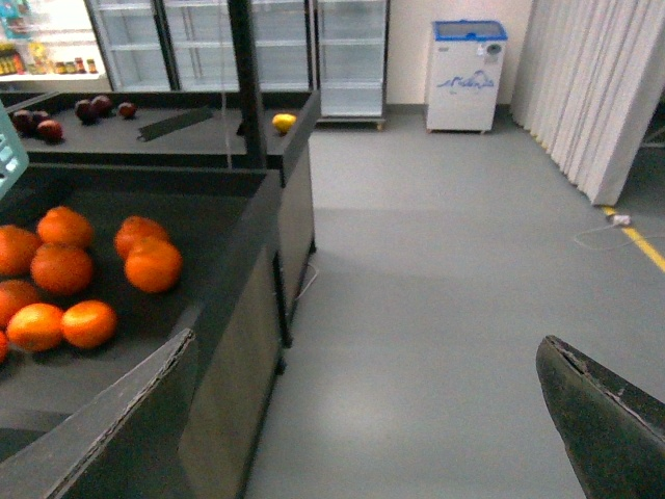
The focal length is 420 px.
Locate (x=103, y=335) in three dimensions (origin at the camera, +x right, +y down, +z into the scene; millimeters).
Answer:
(-343, 121, 615)

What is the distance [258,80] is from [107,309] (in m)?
0.572

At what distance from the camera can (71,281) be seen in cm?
70.0

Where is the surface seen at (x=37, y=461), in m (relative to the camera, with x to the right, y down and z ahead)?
(-0.044, 0.031, 0.061)

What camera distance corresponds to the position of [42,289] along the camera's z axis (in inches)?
28.90

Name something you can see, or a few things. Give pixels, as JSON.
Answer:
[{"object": "table", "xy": [204, 133]}]

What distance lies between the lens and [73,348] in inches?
24.25

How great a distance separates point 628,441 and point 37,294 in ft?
2.754

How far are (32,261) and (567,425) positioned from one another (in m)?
0.833

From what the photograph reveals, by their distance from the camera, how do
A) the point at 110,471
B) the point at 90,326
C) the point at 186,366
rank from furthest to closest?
the point at 90,326 → the point at 186,366 → the point at 110,471

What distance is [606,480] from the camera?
0.079m

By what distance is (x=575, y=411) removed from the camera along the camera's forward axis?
8.6 centimetres

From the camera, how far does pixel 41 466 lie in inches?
2.37

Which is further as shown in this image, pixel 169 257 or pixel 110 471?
pixel 169 257

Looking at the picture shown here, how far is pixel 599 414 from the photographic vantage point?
0.079 m

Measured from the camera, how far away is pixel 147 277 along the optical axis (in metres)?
0.703

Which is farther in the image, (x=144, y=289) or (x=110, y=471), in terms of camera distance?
(x=144, y=289)
